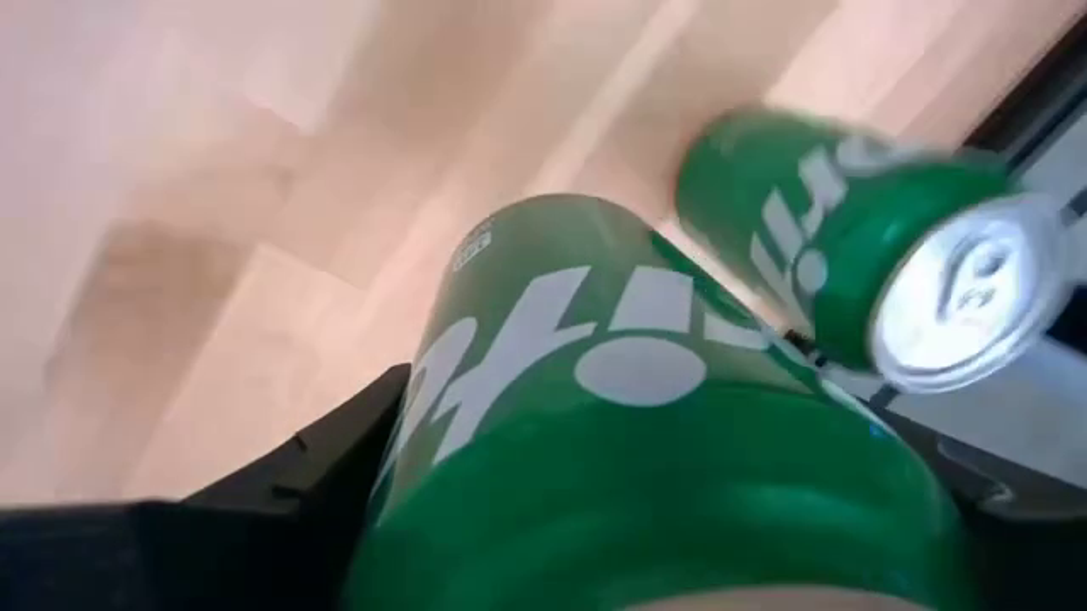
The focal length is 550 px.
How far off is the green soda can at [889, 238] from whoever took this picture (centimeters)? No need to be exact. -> It's 13 cm away.
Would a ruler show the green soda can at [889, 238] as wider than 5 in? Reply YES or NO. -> NO
